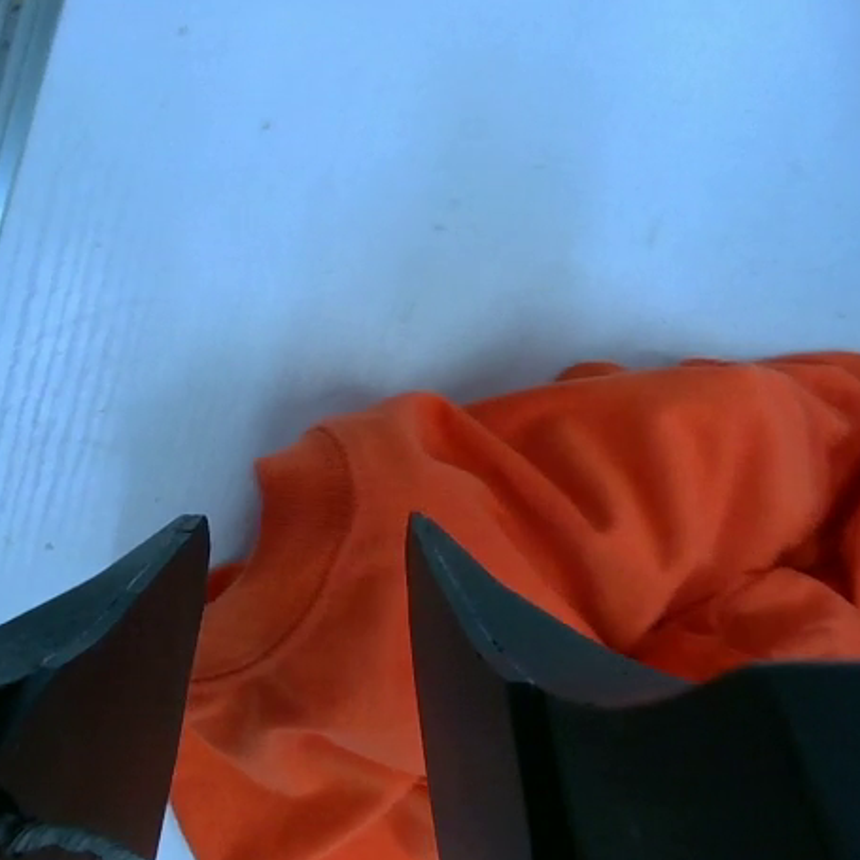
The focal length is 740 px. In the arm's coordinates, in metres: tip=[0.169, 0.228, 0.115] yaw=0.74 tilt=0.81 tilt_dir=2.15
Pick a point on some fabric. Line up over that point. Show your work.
Fabric: pixel (711, 516)
Spot straight below the gripper: (285, 503)
Error right in the picture ≈ 0.125 m
Error up in the picture ≈ -0.007 m
Picture right, in the arm's axes = (cos(yaw), sin(yaw)) = (cos(0.74), sin(0.74)) = (0.738, 0.674)
Picture up, in the arm's axes = (-sin(yaw), cos(yaw)) = (-0.674, 0.738)
Move = error right · picture right + error up · picture up = 0.125 · (0.738, 0.674) + (-0.007) · (-0.674, 0.738) = (0.097, 0.079) m
Goal = tip + move = (0.169, 0.228) + (0.097, 0.079) = (0.266, 0.307) m
Distance to move = √(0.097² + 0.079²) = 0.125 m
Lined up before the move (within 0.02 m)? 0.125 ≥ 0.02, so no
